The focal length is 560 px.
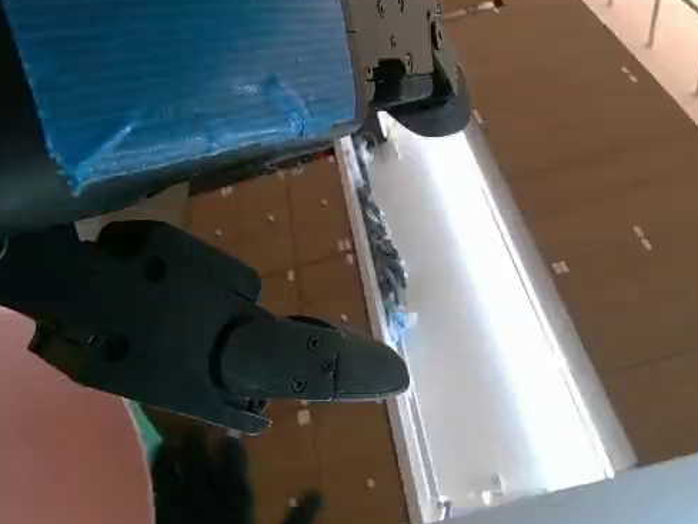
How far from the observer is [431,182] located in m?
2.761

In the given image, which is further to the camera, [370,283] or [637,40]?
[637,40]

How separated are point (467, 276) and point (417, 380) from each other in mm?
531

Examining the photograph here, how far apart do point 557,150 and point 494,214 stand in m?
0.436

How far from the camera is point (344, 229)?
234.5 cm

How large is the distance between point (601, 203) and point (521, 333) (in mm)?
635

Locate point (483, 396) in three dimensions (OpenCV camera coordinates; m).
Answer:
(0.510, 0.509, 2.103)

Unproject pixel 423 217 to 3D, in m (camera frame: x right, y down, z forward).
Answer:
(0.359, -0.212, 2.683)

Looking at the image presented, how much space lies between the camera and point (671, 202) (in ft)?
7.101

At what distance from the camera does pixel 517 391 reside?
6.788ft

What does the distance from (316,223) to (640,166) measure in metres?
1.401

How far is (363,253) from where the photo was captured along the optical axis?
226.6 cm

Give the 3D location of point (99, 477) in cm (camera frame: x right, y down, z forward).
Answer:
(-15.0, 13.0, 34.3)

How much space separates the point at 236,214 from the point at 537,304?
1.353 meters

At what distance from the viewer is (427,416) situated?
2.103 m

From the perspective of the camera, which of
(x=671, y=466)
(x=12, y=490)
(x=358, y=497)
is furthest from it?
(x=358, y=497)

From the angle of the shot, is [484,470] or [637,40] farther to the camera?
[637,40]

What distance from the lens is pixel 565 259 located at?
2148mm

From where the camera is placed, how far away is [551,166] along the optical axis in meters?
2.451

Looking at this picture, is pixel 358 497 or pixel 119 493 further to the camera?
pixel 358 497

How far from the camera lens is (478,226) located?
256.2 cm

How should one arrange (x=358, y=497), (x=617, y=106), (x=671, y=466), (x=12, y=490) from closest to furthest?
(x=12, y=490)
(x=671, y=466)
(x=358, y=497)
(x=617, y=106)

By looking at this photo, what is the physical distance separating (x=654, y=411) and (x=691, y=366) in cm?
20.8
